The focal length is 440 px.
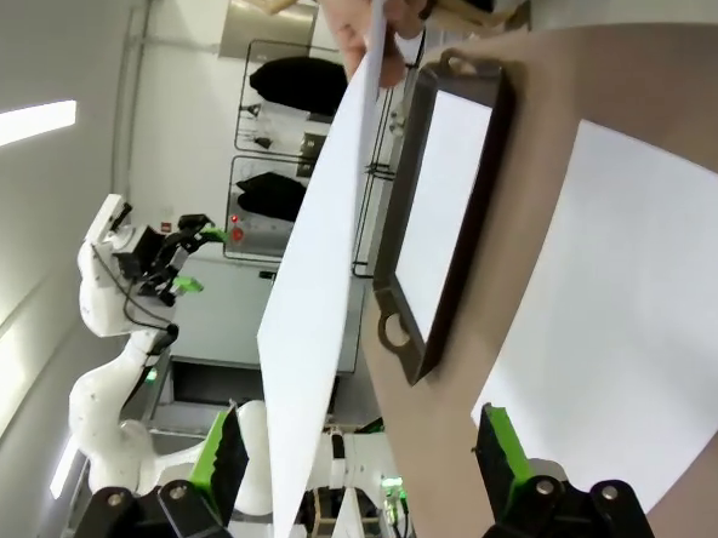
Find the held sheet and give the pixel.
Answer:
[324, 285]

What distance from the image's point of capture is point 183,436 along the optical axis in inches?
149.02

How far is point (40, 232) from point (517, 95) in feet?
10.51

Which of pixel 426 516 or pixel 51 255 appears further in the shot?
pixel 51 255

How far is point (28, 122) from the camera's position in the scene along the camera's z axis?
6.563ft

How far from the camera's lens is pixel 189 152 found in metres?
3.95

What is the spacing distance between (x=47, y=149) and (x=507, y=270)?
3.22 meters

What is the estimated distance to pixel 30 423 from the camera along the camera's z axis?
236.0 cm

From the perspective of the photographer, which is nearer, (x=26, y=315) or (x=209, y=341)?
(x=26, y=315)

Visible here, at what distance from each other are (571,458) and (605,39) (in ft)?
1.02

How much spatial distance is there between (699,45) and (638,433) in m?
0.24

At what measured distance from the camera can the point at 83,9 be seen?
93.91 inches

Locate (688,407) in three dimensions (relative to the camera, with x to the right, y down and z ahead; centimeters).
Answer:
(17.7, 7.3, 17.9)

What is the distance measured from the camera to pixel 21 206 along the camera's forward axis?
7.320 ft

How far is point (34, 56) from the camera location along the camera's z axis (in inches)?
78.76

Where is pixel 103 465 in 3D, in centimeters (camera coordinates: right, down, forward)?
(-53.3, 40.7, 74.0)

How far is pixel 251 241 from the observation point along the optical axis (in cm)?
441.5
